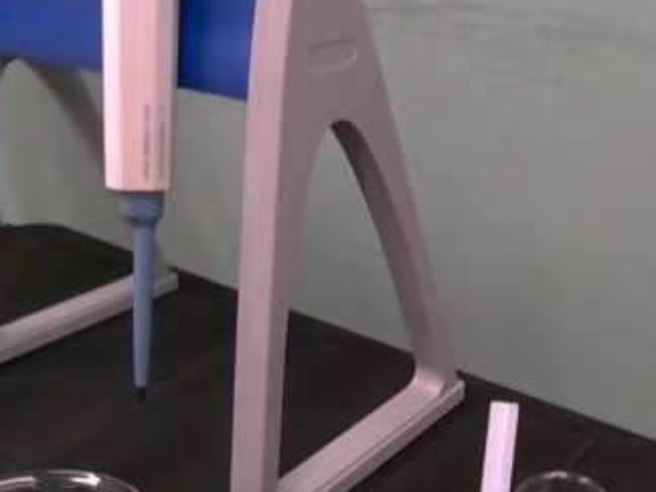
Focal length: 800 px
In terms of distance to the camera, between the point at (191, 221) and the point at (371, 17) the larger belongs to the point at (191, 221).
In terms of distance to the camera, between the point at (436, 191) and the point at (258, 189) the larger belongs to the point at (436, 191).
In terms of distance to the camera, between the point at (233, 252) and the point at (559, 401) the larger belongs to the point at (233, 252).
